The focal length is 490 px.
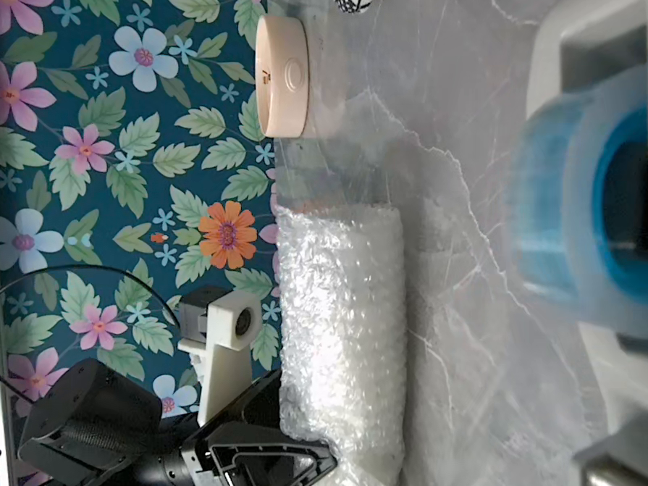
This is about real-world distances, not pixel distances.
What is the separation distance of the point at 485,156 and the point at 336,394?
156mm

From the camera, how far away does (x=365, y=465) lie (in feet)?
0.989

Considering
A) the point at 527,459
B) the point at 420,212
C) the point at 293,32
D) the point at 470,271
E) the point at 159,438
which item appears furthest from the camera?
the point at 293,32

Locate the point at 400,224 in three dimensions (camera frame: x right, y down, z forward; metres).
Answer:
(0.050, -0.010, 0.295)

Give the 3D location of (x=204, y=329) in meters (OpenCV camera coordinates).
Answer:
(-0.079, 0.057, 0.360)

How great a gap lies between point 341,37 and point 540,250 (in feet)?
1.246

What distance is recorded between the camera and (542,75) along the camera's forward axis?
0.106 metres

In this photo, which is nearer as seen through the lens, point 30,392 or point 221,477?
point 221,477

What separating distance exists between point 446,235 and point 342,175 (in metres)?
0.199

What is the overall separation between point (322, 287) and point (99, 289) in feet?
2.179

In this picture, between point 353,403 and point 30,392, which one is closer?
point 353,403

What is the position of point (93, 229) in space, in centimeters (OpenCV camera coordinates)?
(-34.2, -1.7, 83.2)

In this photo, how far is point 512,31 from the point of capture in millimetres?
193

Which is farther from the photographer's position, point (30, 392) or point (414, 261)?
point (30, 392)

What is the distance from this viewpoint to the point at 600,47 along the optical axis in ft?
0.299

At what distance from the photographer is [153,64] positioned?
0.834m

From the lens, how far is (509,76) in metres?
0.197

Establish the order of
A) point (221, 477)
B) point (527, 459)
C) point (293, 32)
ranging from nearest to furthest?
point (527, 459), point (221, 477), point (293, 32)

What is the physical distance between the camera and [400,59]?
0.998 ft

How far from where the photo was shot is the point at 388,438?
11.88 inches

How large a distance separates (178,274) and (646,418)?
2.686ft

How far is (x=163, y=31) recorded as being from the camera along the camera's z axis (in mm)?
832

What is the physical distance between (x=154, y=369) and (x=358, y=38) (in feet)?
2.176
